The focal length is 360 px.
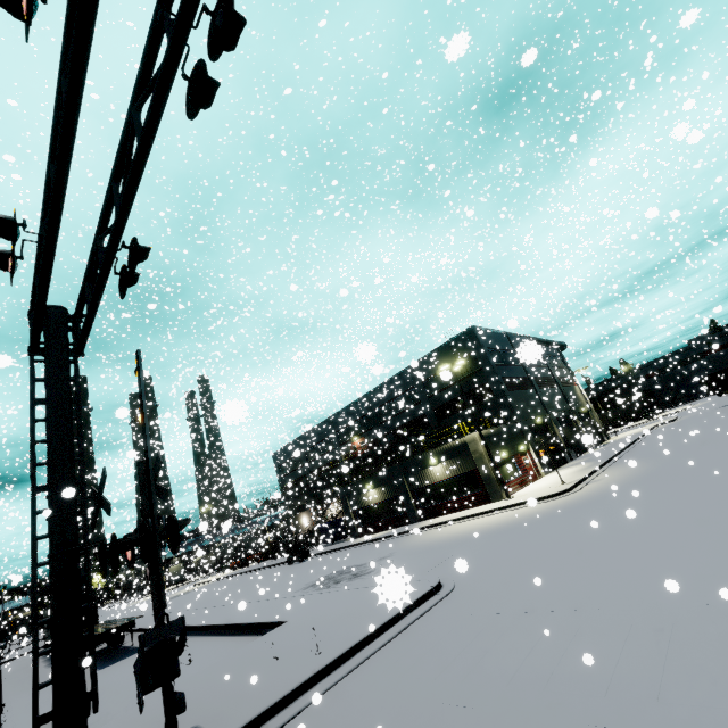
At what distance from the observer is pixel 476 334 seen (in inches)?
1394

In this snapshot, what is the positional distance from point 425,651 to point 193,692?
615 centimetres

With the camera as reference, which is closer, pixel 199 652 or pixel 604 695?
pixel 604 695

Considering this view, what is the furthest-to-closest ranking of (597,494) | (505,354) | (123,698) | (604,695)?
(505,354), (597,494), (123,698), (604,695)

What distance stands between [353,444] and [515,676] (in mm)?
42385

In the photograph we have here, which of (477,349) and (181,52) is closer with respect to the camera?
(181,52)

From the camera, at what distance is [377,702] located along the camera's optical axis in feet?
20.4

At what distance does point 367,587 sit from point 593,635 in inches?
363

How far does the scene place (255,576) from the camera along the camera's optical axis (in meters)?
36.5

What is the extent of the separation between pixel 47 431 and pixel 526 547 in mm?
13848

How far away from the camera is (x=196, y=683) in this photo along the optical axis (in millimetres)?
9672

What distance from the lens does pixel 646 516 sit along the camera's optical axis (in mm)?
11117

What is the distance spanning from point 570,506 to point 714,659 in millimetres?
13226

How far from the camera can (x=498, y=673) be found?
5809mm

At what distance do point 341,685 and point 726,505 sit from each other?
10.7 m

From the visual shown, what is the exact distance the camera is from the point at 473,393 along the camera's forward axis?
117 ft

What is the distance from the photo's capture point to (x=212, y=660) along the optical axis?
43.1 ft

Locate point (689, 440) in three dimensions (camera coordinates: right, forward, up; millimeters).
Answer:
(21138, 23609, -4980)

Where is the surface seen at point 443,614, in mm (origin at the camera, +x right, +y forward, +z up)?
(1977, 9102, -6272)

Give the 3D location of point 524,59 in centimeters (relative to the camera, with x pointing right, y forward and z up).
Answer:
(152, 344, 288)

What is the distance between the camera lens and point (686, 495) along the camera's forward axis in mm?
11891

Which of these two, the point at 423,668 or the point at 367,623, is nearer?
the point at 423,668

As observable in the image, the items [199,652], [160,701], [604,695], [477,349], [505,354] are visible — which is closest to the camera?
[604,695]
